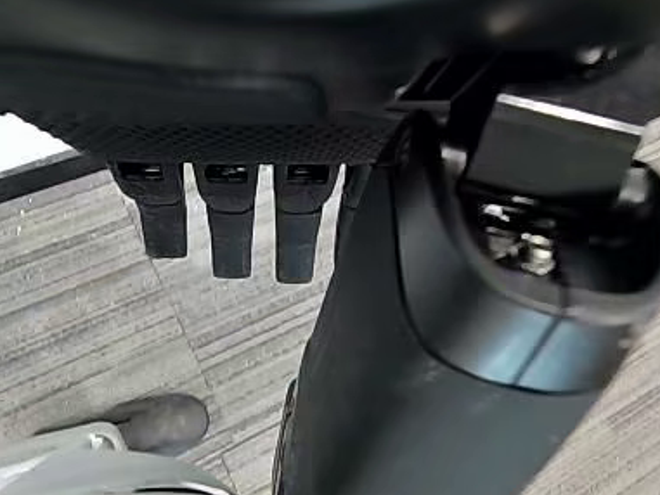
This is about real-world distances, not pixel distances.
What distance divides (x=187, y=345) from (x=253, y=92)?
1.809ft

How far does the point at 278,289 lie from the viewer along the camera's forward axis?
61.4 centimetres

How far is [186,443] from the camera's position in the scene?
1.823 ft

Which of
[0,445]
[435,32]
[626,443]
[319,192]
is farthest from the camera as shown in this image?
[626,443]

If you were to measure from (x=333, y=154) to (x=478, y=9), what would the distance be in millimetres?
33

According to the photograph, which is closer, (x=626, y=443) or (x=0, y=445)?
(x=0, y=445)

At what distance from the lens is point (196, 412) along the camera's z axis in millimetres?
562

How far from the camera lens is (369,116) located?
66mm

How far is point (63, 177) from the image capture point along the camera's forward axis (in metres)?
0.548

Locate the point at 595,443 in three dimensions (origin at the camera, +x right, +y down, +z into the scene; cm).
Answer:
(34.1, 25.5, 71.4)

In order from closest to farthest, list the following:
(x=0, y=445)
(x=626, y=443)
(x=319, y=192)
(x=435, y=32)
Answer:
(x=435, y=32) < (x=319, y=192) < (x=0, y=445) < (x=626, y=443)

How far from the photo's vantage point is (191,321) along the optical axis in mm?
578

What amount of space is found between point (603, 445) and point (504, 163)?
2.588ft

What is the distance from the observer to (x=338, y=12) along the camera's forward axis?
0.165ft

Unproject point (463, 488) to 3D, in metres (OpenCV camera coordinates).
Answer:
(0.018, 0.033, 0.073)

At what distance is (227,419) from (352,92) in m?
0.569

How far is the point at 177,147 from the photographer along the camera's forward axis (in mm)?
86

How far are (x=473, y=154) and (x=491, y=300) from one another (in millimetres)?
15

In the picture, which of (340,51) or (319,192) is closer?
(340,51)

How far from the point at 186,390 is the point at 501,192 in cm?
56.2

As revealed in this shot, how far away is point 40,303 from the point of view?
533mm

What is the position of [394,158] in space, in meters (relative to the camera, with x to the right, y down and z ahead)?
(0.007, -0.010, 0.063)

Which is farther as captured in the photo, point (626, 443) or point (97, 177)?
point (626, 443)
